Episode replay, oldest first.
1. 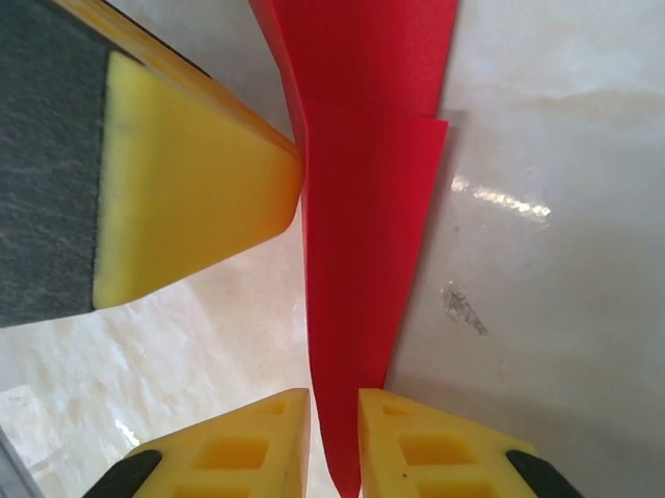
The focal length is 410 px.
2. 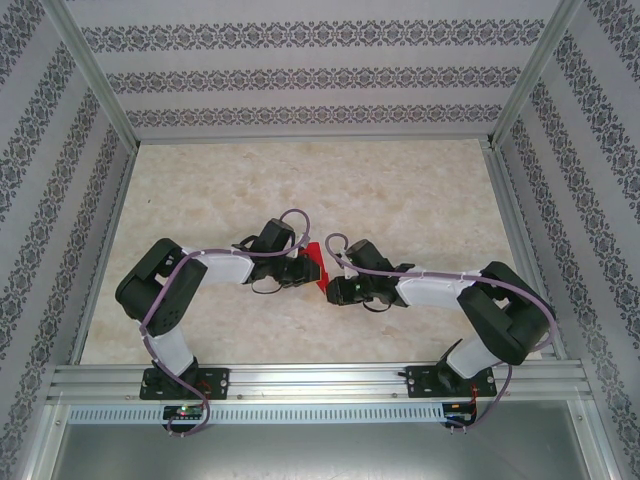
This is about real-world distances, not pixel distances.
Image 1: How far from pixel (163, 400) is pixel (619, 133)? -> About 15.9 centimeters
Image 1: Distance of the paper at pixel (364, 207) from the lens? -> About 9.0 centimeters
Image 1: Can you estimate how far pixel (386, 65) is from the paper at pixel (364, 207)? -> About 3.2 centimeters
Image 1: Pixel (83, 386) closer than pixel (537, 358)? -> Nope
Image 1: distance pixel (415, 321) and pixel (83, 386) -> About 16.6 centimeters
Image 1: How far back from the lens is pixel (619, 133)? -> About 7.3 centimeters
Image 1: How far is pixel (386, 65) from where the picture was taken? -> About 9.0 centimeters
